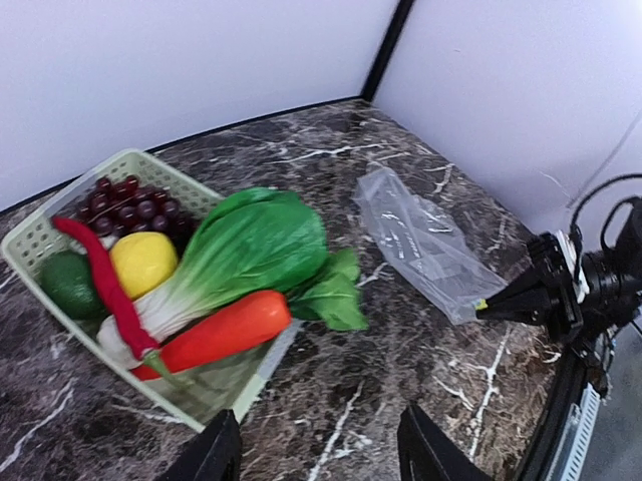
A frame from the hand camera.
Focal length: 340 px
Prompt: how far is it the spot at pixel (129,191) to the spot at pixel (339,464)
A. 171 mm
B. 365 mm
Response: B

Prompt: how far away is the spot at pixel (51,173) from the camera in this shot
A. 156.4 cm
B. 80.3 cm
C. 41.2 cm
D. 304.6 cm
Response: C

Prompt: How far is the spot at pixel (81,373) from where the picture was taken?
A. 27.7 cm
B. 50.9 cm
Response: A

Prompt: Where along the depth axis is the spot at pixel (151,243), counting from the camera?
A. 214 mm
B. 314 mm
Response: B

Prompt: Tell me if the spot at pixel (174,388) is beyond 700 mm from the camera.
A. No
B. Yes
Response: A

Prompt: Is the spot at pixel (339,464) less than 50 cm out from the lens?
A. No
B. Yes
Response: B

